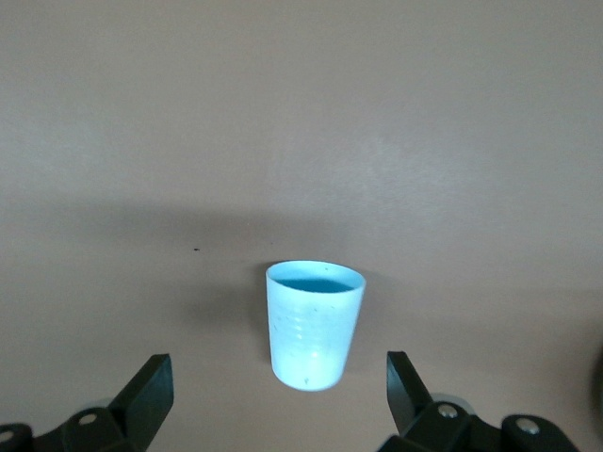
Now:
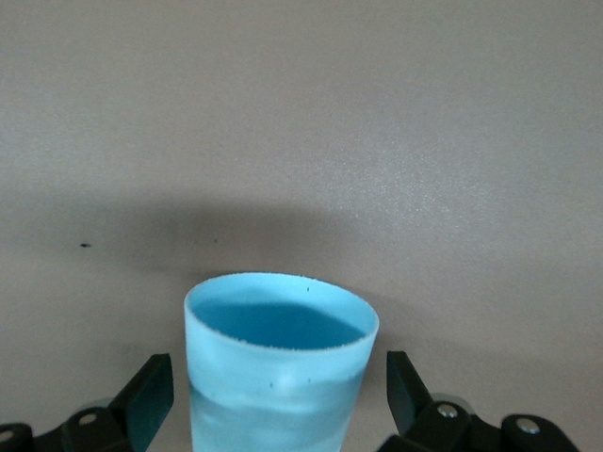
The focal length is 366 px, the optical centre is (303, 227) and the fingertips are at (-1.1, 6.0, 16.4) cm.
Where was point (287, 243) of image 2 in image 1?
[313, 242]
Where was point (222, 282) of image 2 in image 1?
[278, 267]
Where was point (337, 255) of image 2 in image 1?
[342, 248]
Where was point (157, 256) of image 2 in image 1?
[238, 254]
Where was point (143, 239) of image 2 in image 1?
[229, 243]
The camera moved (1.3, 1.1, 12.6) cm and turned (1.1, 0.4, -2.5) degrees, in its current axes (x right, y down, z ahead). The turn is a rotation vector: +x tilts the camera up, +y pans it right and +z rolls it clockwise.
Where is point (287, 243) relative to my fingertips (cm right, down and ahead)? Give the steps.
Match in image 1: (313, 242)
Lens distortion: small
Without the rotation = (313, 242) rotated by (-1.1, -0.4, 2.5) degrees = (310, 249)
Shift in x = 310 - 287 = 23 px
Pixels from centre = 310 - 303 = 7 px
Depth = (focal length × move right - pixels from centre × move ahead) / shift = (366 × 1.3 - 7 × 12.6) / 23 = (475.8 - 88.2) / 23 = 387.6 / 23 = 16.9 cm
Right of the camera = (x - centre x) × depth / focal length = (287 - 303) × 16.9 / 366 = -0.7 cm
Down from the camera = (y - centre y) × depth / focal length = (243 - 227) × 16.9 / 366 = 0.7 cm
From the fingertips = (right, down, depth) - fingertips = (-0.7, 0.7, 16.9) - (-1.1, 6.0, 16.4) = (0.4, -5.3, 0.5) cm
Would the fingertips close on that exact spot? no
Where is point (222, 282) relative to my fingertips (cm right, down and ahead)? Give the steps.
Match in image 1: (278, 267)
Lens distortion: small
Without the rotation = (278, 267) rotated by (-1.1, -0.4, 2.5) degrees = (273, 273)
Shift in x = 273 - 222 = 51 px
Pixels from centre = 273 - 303 = -30 px
Depth = (focal length × move right - pixels from centre × move ahead) / shift = (366 × 1.3 - (-30) × 12.6) / 51 = (475.8 - (-378)) / 51 = 853.8 / 51 = 16.7 cm
Right of the camera = (x - centre x) × depth / focal length = (222 - 303) × 16.7 / 366 = -3.7 cm
Down from the camera = (y - centre y) × depth / focal length = (282 - 227) × 16.7 / 366 = 2.5 cm
From the fingertips = (right, down, depth) - fingertips = (-3.7, 2.5, 16.7) - (-1.1, 6.0, 16.4) = (-2.6, -3.5, 0.3) cm
Would the fingertips close on that exact spot? no
